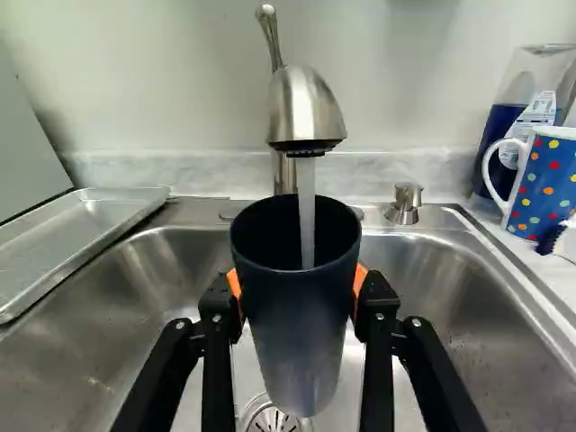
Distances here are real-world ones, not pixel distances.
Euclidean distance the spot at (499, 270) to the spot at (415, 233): 105 millimeters
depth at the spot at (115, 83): 401 millimeters
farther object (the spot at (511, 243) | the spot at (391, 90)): the spot at (391, 90)
